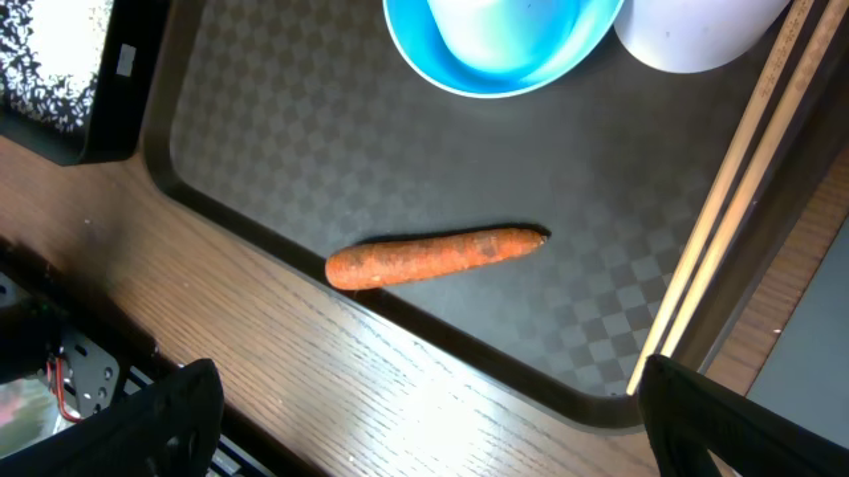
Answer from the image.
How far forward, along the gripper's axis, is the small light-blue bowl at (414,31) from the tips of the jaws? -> 7.1 inches
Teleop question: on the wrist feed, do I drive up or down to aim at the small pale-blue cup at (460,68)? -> up
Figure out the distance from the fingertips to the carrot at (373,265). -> 6.5 inches
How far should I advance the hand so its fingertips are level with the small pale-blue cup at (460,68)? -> 7.1 inches
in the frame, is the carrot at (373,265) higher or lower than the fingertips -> higher
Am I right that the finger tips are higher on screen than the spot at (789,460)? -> yes
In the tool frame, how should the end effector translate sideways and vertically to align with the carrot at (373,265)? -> left 1.1 inches; down 2.0 inches
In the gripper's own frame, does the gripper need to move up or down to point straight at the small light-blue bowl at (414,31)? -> up
